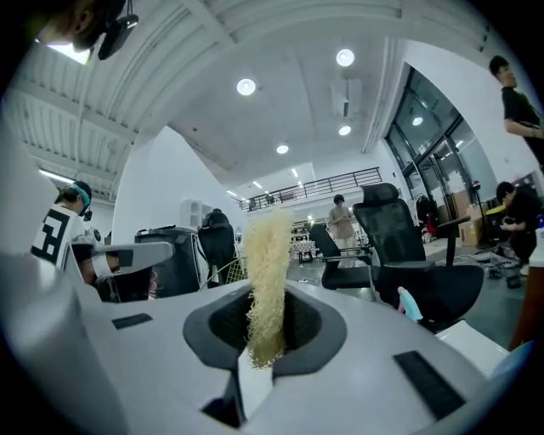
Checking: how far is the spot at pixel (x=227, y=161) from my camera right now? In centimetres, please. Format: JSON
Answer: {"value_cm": 634.1}
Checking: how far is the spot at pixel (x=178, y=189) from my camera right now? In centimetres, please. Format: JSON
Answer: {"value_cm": 243.6}
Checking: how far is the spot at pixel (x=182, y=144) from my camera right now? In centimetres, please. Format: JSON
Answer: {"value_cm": 268.5}
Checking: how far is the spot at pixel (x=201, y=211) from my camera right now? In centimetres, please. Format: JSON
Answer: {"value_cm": 280.2}
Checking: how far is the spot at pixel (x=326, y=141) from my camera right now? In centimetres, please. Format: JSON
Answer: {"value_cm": 537.9}
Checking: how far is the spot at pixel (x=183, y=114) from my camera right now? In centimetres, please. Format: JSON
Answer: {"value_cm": 344.8}
